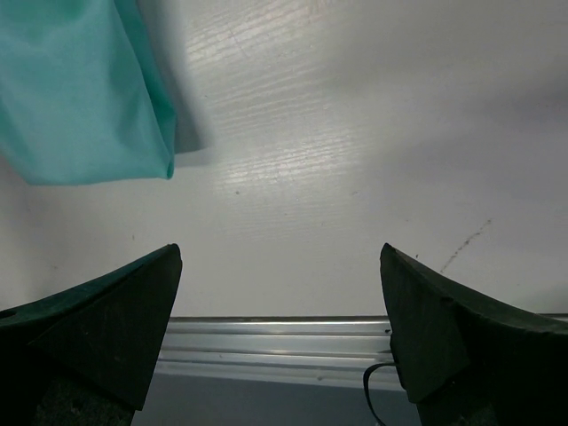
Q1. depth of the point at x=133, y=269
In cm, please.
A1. It's 11.2 centimeters away.

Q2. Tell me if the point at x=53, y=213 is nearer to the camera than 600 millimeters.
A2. Yes

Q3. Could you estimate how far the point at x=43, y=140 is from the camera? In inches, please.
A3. The camera is 11.5 inches from the point at x=43, y=140.

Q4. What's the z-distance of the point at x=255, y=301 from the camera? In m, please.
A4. I'd say 0.352 meters.

